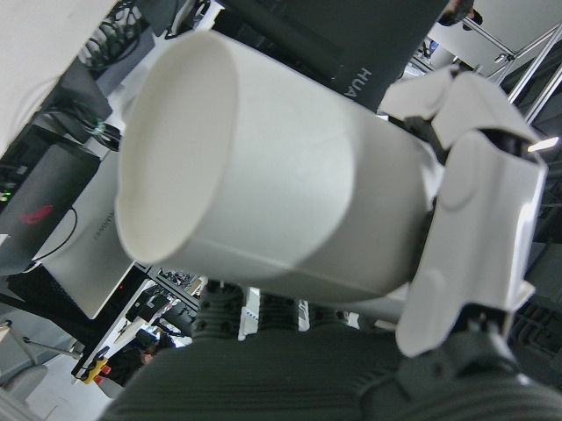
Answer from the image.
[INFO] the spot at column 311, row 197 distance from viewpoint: 3.7in
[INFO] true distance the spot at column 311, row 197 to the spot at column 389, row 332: 1.7in
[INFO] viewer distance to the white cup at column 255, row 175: 3.5in
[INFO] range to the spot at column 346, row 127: 3.9in
